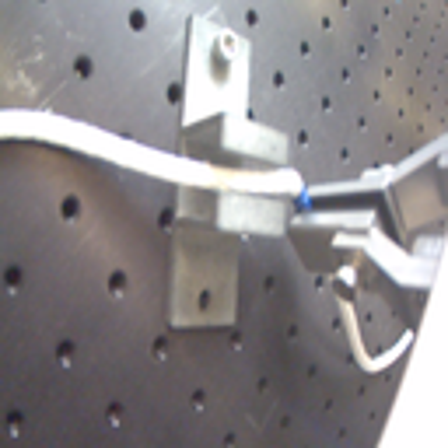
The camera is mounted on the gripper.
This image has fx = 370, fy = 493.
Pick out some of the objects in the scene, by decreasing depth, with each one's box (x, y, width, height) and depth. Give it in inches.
metal bolt: [214, 28, 24, 38], 5.4 in
metal bracket: [168, 18, 119, 311], 5.3 in
white cable: [0, 108, 304, 88], 3.6 in

